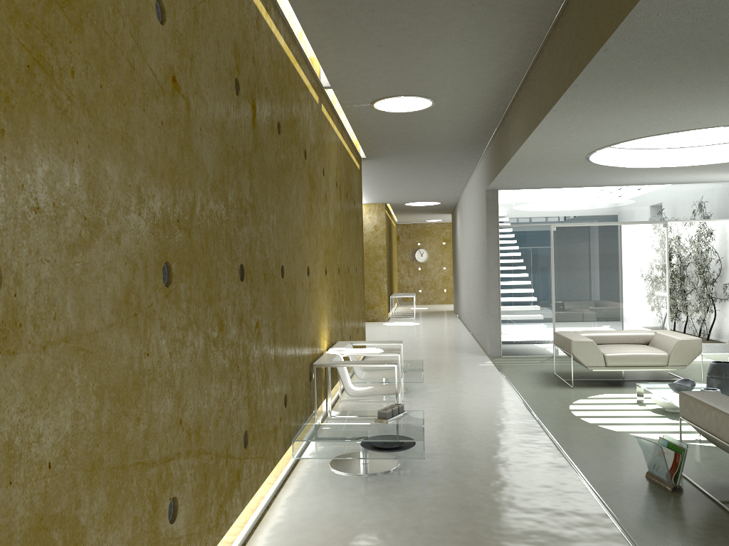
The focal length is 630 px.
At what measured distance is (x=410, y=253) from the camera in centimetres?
2537

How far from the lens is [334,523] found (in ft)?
11.9

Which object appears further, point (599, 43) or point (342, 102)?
point (342, 102)

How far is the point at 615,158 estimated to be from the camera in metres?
8.02

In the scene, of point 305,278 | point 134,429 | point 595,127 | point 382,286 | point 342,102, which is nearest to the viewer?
point 134,429

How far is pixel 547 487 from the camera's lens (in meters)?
4.13

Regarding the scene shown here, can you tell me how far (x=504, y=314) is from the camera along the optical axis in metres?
10.2

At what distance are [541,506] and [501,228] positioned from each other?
6.83 meters

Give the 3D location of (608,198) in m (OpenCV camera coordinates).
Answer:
(3.87, -1.18, 10.03)

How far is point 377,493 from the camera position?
409 centimetres

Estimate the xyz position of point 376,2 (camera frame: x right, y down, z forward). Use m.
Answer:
(0.08, -1.87, 4.36)

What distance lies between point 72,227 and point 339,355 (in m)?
4.24

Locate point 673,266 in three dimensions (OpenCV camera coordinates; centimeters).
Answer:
(611, -13, 1247)

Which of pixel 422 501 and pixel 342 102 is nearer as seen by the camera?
pixel 422 501

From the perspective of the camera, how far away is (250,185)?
3.60 m

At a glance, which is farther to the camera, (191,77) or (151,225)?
(191,77)

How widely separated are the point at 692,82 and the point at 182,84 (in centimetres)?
355

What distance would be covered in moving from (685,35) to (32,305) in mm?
3498

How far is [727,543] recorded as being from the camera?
324cm

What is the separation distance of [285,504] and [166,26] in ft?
9.30

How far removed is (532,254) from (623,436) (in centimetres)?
514

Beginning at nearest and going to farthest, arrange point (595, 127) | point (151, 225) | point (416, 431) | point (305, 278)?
point (151, 225) → point (416, 431) → point (305, 278) → point (595, 127)

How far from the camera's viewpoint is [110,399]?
6.38 ft
